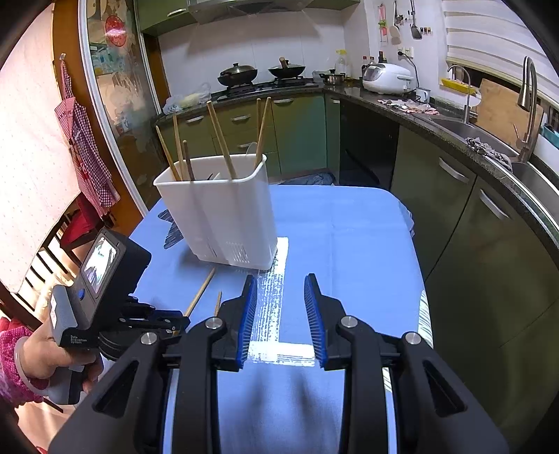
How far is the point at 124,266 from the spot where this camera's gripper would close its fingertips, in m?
0.125

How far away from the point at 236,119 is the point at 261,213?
141.4 centimetres

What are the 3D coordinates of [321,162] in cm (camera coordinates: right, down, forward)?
(37.6, -58.5, 176.8)

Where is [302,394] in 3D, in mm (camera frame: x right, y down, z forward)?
(27, 179, 185)

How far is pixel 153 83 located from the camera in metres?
1.230

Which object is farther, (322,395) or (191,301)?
(191,301)

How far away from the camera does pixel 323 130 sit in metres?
1.549

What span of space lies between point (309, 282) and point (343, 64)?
7.304 ft

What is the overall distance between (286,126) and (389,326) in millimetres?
1561

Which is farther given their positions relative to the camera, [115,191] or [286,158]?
[286,158]

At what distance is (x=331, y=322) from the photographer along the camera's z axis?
0.082 metres

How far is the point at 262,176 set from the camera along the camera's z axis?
23.7 cm

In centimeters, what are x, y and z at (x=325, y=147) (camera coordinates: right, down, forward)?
(39.7, -69.3, 166.3)

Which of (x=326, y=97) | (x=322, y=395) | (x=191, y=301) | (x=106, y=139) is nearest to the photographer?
(x=322, y=395)

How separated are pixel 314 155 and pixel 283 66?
78.7cm

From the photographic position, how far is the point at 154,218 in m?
0.469

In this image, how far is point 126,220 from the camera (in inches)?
46.63

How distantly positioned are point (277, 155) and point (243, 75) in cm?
72.1

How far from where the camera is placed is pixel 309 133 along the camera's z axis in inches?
61.35

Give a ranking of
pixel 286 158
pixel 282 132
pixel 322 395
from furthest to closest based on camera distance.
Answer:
pixel 286 158 > pixel 282 132 > pixel 322 395

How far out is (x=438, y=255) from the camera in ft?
2.034

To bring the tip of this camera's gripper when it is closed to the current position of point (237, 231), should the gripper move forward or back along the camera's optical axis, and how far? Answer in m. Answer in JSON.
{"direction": "forward", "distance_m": 0.134}

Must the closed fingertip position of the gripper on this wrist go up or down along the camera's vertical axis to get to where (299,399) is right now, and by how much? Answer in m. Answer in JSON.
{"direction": "down", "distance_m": 0.147}

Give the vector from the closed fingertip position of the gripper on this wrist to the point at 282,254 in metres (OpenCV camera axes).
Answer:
(0.005, 0.001, 0.208)

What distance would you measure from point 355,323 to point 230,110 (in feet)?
5.204

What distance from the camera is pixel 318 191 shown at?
0.450m

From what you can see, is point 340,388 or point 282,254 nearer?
point 340,388
